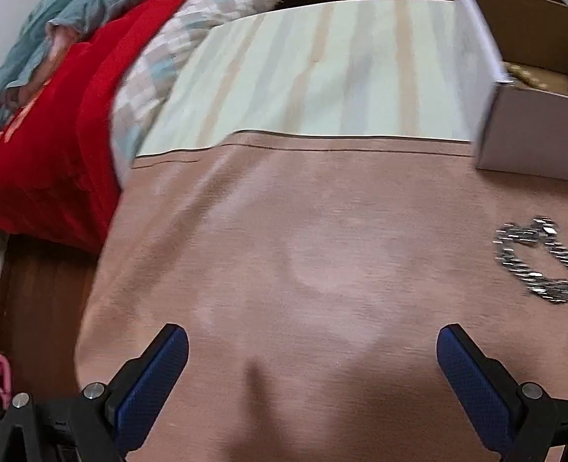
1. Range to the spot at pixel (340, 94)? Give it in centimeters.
about 20.6 centimeters
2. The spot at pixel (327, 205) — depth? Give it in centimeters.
about 17.8 centimeters
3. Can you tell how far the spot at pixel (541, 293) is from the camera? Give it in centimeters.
about 11.7 centimeters
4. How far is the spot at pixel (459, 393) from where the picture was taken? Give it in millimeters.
about 79 millimeters
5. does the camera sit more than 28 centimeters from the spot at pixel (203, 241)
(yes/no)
no
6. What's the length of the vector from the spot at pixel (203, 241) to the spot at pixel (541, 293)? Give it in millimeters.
about 207 millimeters
